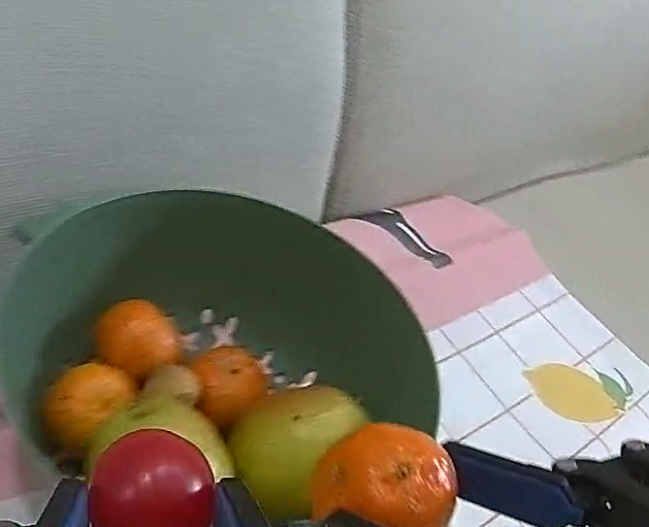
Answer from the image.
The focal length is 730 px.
Q: Roughly how far is the bowl @ (212, 250) from the spot at (564, 280) in the actual scene?
A: approximately 29.6 centimeters
Q: Depth-wise, which is further back, the bowl @ (212, 250) or the spot at (618, 256)?
A: the spot at (618, 256)
Q: From the camera, how far is the spot at (433, 398)?
A: approximately 29.6 centimeters
Q: How far off is the spot at (111, 256) from whoever took this picture?
A: approximately 33.1 centimeters
Q: how far between the spot at (287, 378) and the spot at (111, 256)
A: approximately 11.0 centimeters
Q: Tell me how far into the scene the spot at (287, 378) sits, measured from the camera.
A: approximately 36.8 centimeters
Q: What's the distance from my viewpoint to the spot at (194, 86)?
A: approximately 38.3 centimeters
